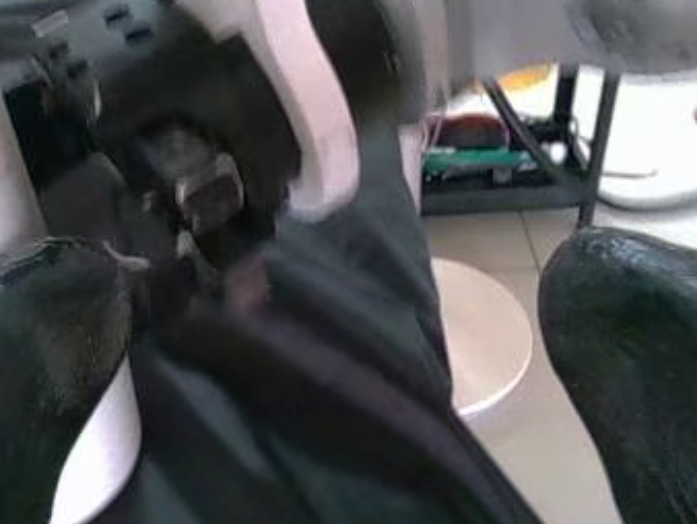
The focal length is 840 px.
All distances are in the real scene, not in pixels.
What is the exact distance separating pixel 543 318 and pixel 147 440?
15.5 cm

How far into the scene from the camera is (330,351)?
256 millimetres

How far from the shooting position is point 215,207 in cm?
16.5

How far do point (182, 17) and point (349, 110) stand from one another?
4.5cm

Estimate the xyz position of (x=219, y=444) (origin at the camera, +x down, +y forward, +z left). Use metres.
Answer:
(0.050, 0.230, 0.036)

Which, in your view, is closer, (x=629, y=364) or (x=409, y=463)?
(x=629, y=364)

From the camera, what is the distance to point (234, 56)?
160 mm

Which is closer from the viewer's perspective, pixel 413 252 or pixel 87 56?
pixel 87 56

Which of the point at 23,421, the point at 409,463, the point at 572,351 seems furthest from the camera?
the point at 409,463

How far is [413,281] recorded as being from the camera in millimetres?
283

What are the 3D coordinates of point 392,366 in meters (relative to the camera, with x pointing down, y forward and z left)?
(0.031, 0.253, -0.013)

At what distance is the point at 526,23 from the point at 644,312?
12.5cm

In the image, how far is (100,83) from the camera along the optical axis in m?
0.155

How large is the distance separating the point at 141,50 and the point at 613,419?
11.0 centimetres

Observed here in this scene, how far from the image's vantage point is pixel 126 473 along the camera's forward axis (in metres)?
0.215

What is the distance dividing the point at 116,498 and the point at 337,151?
0.112 metres

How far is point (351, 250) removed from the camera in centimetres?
29.2

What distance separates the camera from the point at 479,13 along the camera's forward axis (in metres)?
0.189

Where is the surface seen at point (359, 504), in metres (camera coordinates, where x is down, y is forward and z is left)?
(0.064, 0.226, -0.003)

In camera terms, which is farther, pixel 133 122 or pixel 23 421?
pixel 133 122

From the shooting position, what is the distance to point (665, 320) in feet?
0.263

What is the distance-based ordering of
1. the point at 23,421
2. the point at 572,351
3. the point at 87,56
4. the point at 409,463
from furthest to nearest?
the point at 409,463 → the point at 87,56 → the point at 572,351 → the point at 23,421

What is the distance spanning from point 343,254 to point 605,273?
0.202 metres
